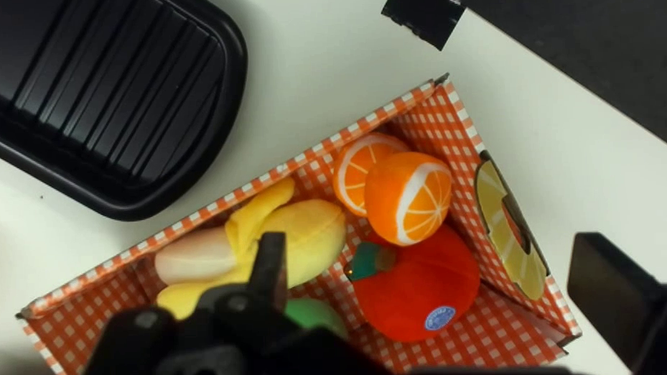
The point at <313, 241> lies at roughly 32.8 cm from the camera.
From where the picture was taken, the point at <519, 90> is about 36.9 cm away.
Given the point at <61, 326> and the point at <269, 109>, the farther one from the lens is the point at <269, 109>.
